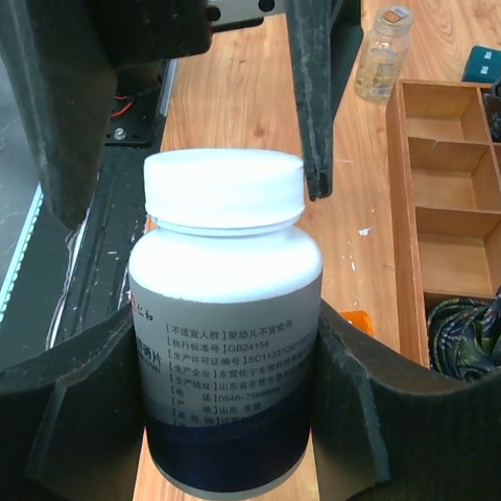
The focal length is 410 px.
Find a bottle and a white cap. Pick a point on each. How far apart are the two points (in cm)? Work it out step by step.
Bottle: pixel (224, 277), depth ≈ 8.6 cm
White cap: pixel (196, 188), depth ≈ 8.3 cm
Gap across the image ≈ 1.9 cm
Depth gap = 8.6 - 8.3 = 0.3 cm
Straight-line distance = √(gap across the image² + depth gap²) = √(1.9² + 0.3²) = 1.9 cm
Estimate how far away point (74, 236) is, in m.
0.416
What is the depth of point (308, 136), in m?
0.095
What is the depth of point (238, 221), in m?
0.084
